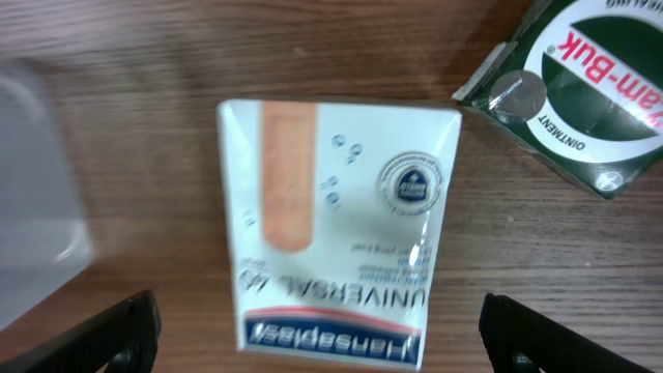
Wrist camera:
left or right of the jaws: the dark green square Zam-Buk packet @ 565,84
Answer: Right.
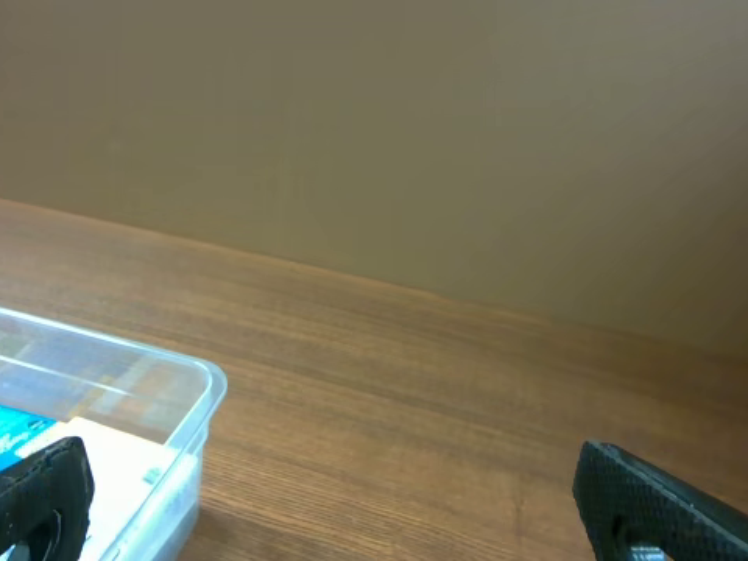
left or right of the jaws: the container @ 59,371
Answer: Left.
